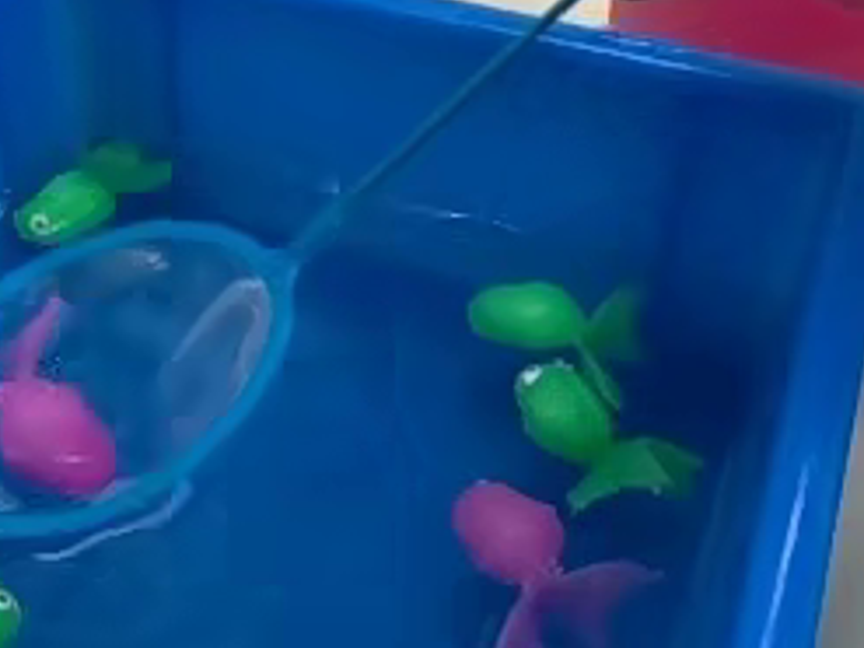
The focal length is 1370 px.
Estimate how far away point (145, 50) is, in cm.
29.9
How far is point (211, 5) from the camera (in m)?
0.286
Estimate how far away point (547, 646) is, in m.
0.229
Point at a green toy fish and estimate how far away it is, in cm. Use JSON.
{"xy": [71, 201], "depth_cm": 30.7}
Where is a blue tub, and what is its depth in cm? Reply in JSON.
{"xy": [306, 611], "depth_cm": 23.4}
